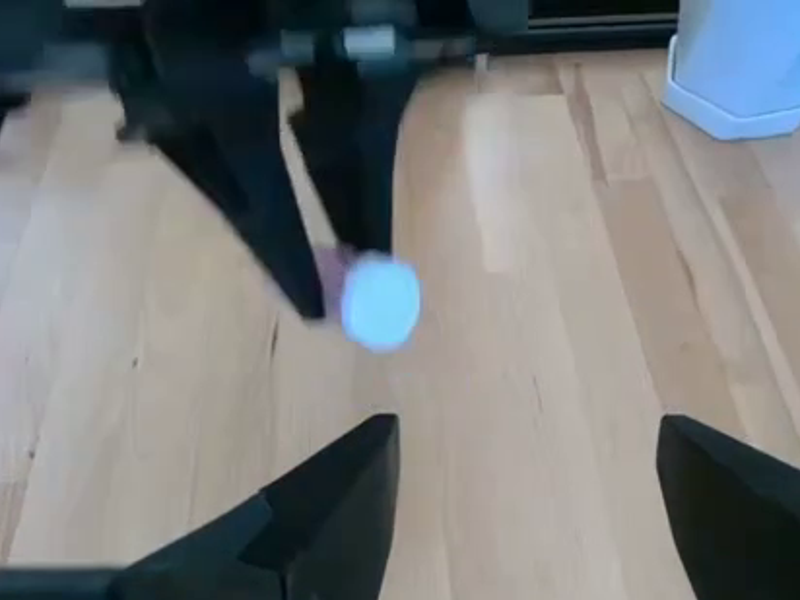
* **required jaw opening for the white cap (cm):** 2.3
